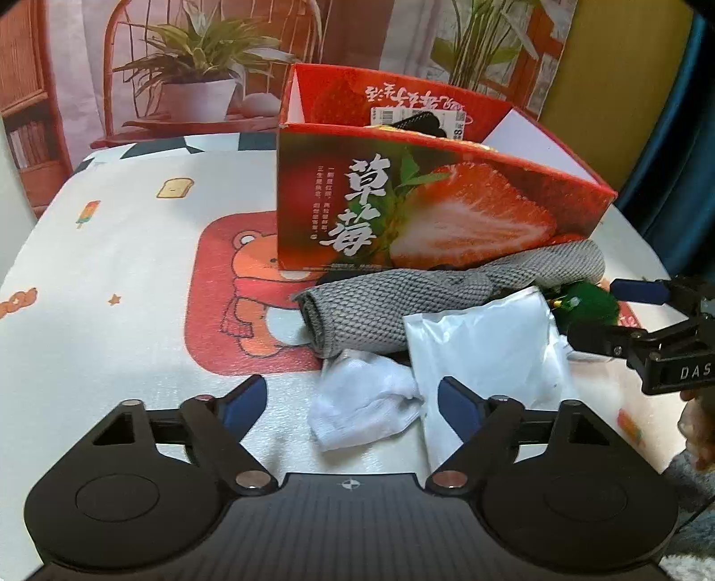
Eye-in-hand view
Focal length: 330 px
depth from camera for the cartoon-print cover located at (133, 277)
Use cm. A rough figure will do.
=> 24 cm.
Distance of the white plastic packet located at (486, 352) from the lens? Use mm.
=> 211 mm.
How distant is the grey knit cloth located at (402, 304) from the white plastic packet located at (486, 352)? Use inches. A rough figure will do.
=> 3 in.
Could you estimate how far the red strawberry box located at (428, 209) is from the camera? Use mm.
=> 230 mm.
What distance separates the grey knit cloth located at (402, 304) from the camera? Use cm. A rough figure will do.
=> 20 cm.
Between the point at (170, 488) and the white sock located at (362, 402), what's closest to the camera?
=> The point at (170, 488).
